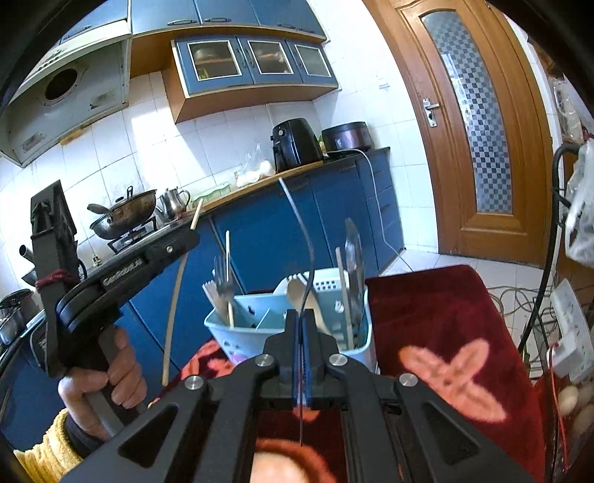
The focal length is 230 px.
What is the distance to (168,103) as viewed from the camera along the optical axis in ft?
3.006

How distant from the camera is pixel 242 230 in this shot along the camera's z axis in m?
0.804

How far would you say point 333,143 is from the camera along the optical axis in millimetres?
1317

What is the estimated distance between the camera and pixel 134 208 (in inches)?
26.00

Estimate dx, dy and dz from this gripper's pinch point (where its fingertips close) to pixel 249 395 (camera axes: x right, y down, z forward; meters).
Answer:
(-0.016, 0.007, -0.068)

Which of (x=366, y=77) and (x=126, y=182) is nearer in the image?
(x=126, y=182)

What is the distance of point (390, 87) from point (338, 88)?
41.7 centimetres

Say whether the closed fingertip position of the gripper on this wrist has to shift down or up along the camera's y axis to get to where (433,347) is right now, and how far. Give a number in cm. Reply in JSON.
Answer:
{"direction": "down", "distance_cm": 9.1}

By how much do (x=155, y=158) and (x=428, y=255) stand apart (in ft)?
6.065

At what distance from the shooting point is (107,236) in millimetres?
645

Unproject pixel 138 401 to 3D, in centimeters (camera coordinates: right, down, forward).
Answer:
(-12.1, 10.8, 11.4)

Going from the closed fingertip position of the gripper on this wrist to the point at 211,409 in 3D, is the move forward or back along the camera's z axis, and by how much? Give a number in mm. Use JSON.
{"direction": "back", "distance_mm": 67}

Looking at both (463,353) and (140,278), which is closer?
(140,278)

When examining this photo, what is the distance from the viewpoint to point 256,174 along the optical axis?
3.523 feet

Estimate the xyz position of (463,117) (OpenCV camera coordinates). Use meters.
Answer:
(0.929, -0.785, 0.837)

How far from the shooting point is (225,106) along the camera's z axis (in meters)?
1.064

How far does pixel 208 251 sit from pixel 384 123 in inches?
53.01

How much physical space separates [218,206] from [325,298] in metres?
0.589

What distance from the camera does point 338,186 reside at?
109.1cm

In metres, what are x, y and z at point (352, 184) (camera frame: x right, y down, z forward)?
(0.294, -0.394, 1.158)

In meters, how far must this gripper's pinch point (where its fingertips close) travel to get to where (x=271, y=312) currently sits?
0.162

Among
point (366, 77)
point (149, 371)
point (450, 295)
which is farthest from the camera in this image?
point (366, 77)

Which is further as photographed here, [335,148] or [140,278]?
[335,148]

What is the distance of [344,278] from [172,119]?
1.314 meters

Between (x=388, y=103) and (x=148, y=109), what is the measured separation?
1.458 metres

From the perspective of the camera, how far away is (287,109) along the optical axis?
4.613ft

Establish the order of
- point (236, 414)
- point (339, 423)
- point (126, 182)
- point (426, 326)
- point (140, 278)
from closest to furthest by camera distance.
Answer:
point (236, 414)
point (140, 278)
point (339, 423)
point (426, 326)
point (126, 182)
